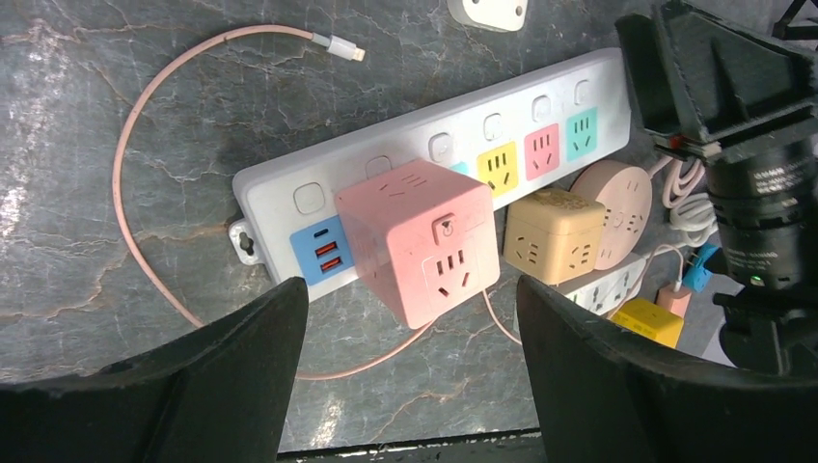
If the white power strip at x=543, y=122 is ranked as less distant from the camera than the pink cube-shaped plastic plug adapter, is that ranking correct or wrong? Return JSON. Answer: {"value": "wrong"}
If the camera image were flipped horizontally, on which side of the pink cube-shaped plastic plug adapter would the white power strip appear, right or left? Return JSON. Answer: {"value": "left"}
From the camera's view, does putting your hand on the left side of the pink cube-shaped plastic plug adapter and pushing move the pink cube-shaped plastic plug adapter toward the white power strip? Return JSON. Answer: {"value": "yes"}
